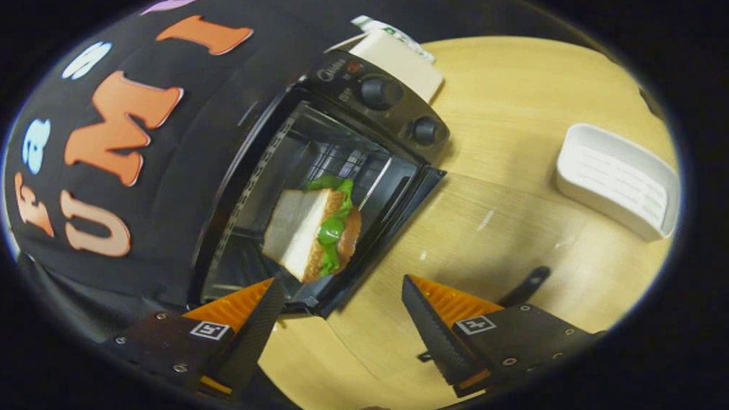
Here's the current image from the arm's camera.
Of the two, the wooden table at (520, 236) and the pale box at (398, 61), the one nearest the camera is the wooden table.
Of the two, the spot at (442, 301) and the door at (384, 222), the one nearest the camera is the spot at (442, 301).
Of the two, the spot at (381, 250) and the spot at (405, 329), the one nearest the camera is the spot at (405, 329).
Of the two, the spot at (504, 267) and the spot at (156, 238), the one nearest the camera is the spot at (504, 267).
